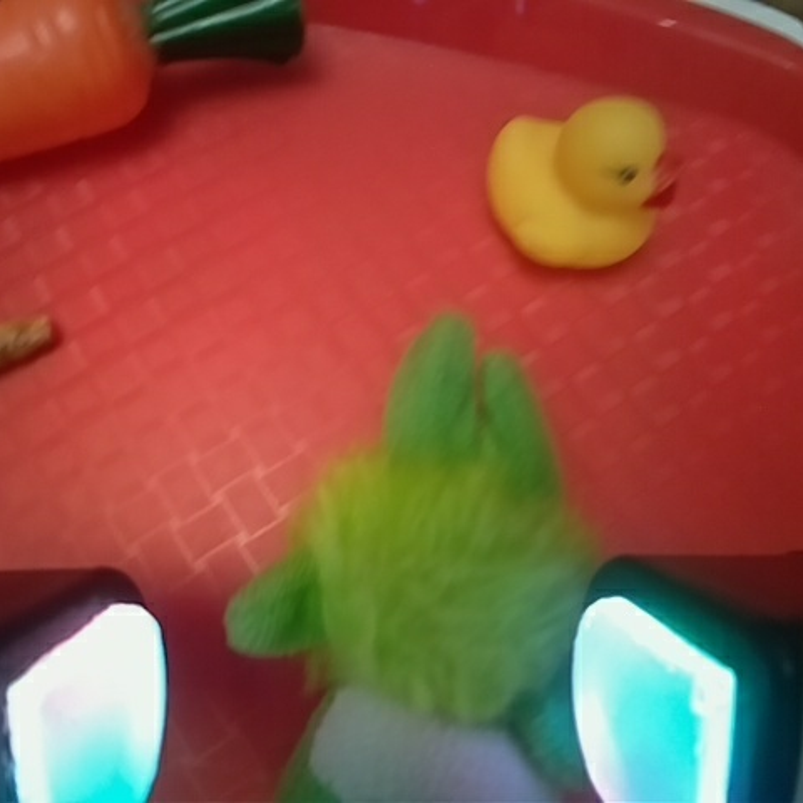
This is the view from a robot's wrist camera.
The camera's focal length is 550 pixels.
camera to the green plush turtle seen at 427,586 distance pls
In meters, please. approximately 0.065 m
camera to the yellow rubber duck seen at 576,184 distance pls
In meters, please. approximately 0.094 m
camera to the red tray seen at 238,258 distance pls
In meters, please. approximately 0.106 m
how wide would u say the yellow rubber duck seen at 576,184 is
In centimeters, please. approximately 3.1 cm
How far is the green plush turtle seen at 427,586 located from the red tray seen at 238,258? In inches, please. approximately 2.8 in
